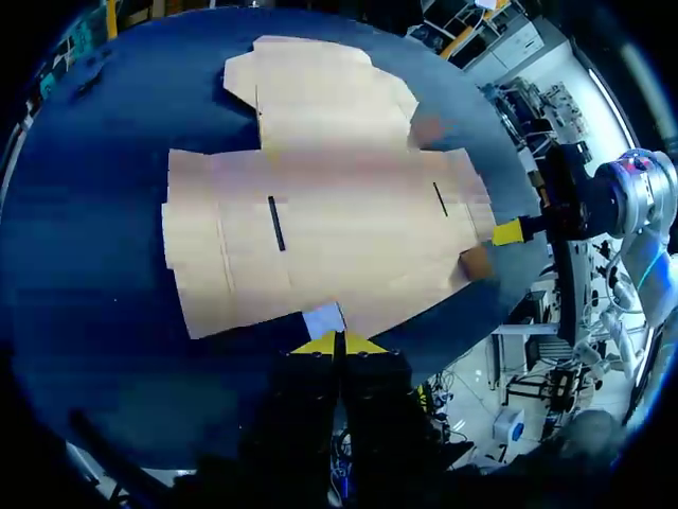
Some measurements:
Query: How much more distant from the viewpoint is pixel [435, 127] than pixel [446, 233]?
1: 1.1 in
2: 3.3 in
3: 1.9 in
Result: 3
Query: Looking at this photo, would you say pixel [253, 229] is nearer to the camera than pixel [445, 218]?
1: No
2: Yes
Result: 2
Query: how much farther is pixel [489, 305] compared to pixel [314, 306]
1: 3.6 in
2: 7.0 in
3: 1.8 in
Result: 1
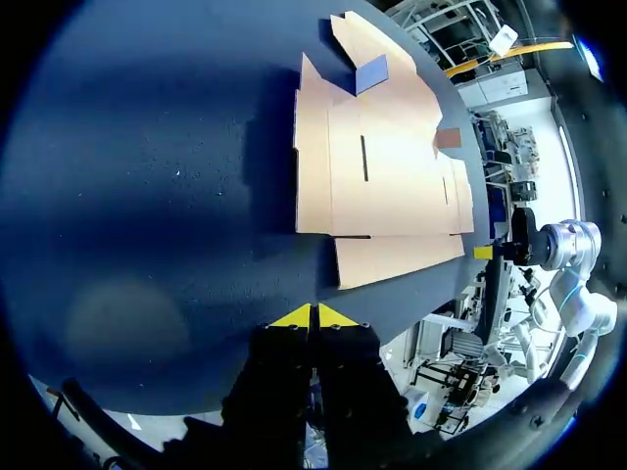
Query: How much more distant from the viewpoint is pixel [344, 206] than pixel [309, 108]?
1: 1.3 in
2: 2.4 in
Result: 1
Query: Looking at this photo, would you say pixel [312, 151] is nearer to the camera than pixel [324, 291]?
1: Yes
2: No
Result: 1
